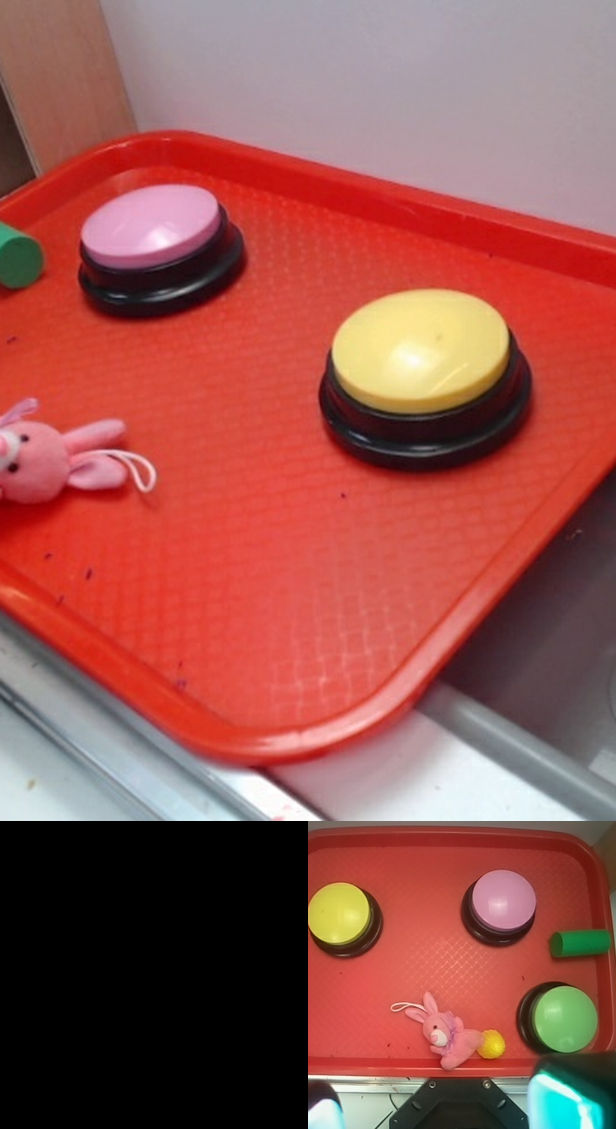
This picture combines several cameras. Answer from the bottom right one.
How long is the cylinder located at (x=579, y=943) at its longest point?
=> ~7.0 centimetres
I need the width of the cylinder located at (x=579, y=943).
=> ~2.9 centimetres
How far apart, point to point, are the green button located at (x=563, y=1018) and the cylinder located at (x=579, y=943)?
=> ~9.0 centimetres
